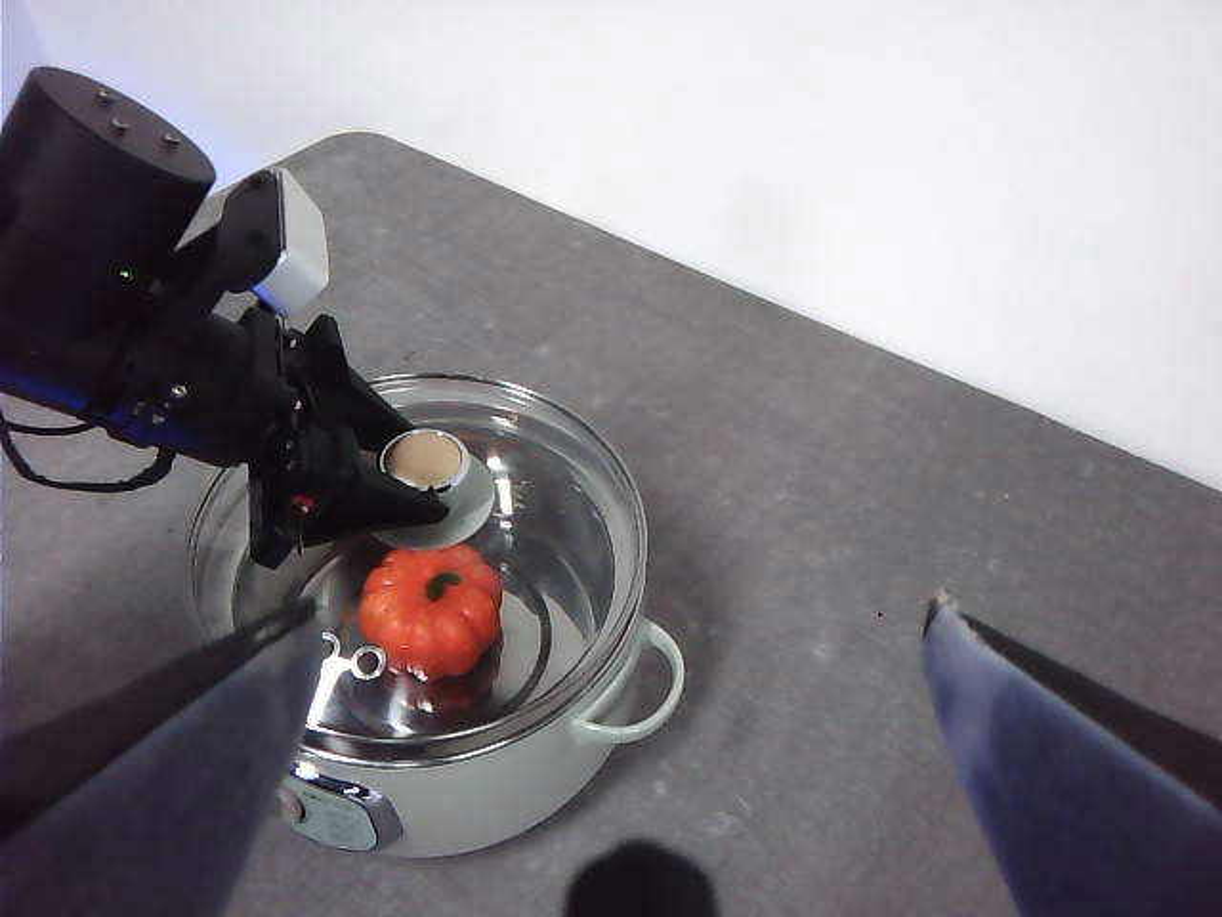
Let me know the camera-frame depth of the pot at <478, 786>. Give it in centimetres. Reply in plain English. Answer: From where the picture was taken, the pot at <478, 786> is about 41.4 cm away.
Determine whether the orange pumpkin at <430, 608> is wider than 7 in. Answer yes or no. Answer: no
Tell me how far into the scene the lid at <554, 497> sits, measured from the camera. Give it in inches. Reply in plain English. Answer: From where the picture was taken, the lid at <554, 497> is about 21.3 in away.
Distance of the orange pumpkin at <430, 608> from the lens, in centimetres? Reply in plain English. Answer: From the viewpoint of this photo, the orange pumpkin at <430, 608> is 47.2 cm away.
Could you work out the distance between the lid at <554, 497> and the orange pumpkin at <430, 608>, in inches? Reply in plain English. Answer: The distance of the lid at <554, 497> from the orange pumpkin at <430, 608> is about 4.3 in.
